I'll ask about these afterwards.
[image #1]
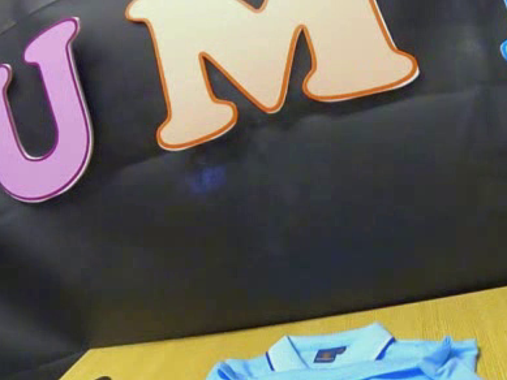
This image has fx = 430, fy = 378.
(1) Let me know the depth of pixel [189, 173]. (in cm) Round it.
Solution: 58 centimeters.
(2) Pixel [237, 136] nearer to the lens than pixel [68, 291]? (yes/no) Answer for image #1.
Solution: Yes.
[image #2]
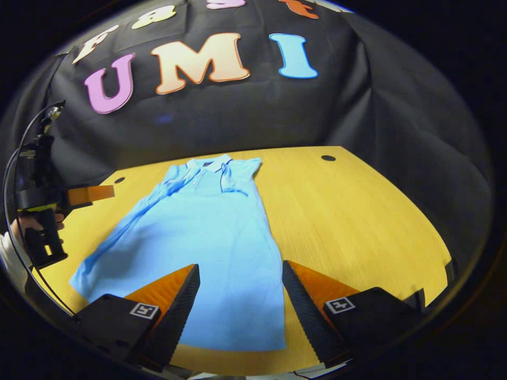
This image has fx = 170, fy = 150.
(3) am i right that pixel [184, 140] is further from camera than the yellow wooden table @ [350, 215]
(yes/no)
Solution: Yes.
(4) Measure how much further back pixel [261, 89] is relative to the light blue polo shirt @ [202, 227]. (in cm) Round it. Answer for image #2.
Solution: 23 centimeters.
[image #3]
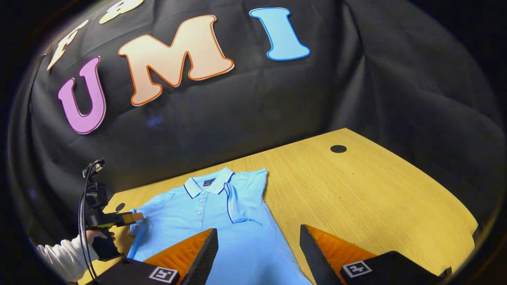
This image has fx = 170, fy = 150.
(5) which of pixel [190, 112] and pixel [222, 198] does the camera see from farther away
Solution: Pixel [190, 112].
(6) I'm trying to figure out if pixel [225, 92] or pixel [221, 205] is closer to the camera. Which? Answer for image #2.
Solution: Pixel [221, 205].
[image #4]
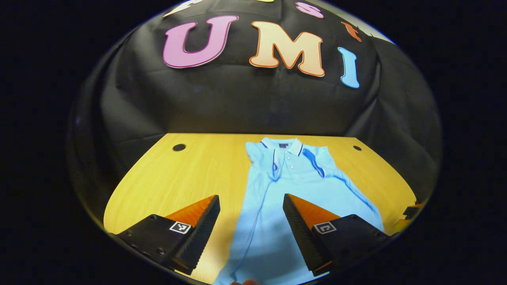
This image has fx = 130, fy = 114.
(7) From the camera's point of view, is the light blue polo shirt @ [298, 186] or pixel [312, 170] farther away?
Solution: Pixel [312, 170].
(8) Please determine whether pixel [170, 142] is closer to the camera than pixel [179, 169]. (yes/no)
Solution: No.
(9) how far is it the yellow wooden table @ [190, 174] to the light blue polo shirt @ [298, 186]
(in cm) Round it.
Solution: 26 centimeters.
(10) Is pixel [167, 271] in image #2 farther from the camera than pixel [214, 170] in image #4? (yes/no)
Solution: No.
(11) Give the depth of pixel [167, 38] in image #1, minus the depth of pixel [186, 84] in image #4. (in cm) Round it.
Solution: 17 centimeters.
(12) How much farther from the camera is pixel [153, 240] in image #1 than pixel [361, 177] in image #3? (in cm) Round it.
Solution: 26 centimeters.
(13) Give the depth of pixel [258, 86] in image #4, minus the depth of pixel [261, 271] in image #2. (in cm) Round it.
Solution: 21 centimeters.
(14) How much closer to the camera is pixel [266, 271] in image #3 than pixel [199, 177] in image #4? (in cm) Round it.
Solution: 8 centimeters.
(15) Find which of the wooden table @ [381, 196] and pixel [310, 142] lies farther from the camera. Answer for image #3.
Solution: Pixel [310, 142].
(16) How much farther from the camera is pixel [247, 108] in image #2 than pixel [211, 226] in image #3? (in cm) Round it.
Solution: 27 centimeters.
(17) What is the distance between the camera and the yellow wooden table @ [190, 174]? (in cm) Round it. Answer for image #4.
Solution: 28 centimeters.
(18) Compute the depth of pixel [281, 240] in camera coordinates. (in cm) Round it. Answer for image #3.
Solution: 25 centimeters.
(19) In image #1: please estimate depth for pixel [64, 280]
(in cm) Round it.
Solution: 66 centimeters.
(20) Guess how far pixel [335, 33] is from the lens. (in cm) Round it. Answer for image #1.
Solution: 51 centimeters.
